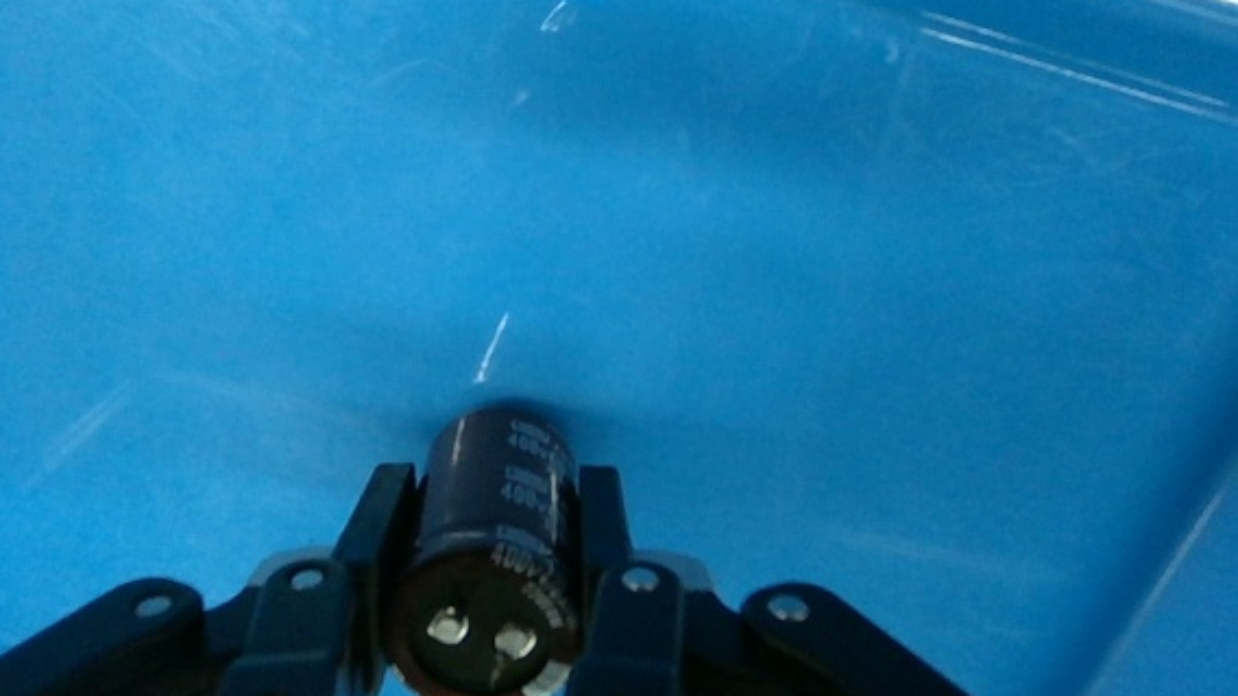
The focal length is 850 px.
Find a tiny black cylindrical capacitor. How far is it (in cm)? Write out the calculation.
Location: (491, 553)
Opposite edges: (415, 538), (581, 585)
Span in the image = sqrt((581 - 415)^2 + (585 - 538)^2) = 173 px
Actual span ≈ 2.6 cm
Depth = focal length * actual span / span in the image = 850 * 2.6 / 173 = 12.8 cm
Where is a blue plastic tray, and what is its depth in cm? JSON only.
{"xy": [500, 88], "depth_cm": 14.9}
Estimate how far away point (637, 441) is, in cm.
16.9
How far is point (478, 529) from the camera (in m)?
0.129
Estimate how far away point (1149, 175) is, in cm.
14.5
